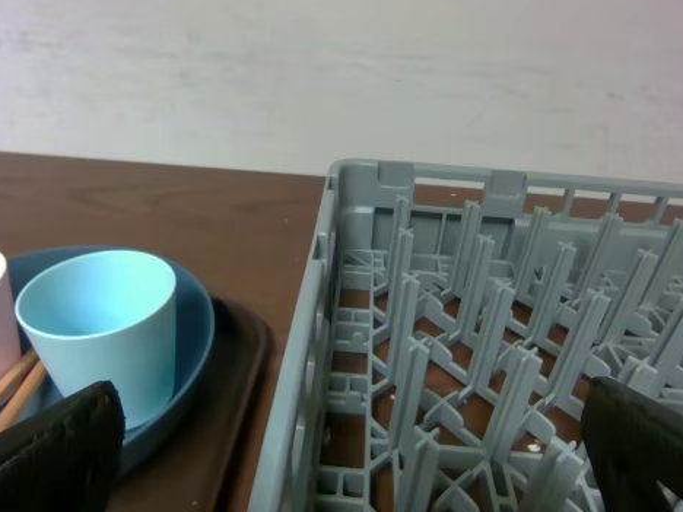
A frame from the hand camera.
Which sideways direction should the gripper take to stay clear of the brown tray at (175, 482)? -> Right.
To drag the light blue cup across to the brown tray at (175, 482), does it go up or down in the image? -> Down.
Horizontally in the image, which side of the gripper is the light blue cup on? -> Left.
